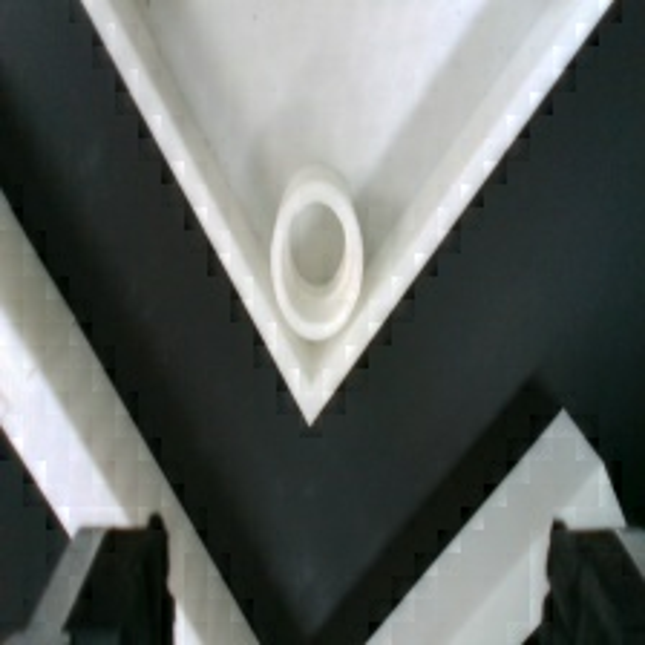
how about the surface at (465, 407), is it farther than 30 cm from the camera no
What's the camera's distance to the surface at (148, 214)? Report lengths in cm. 18.1 cm
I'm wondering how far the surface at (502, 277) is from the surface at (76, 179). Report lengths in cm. 17.3 cm
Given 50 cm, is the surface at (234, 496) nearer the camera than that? yes
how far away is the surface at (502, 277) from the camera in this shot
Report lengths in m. 0.191 m
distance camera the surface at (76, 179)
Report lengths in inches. 7.0 in
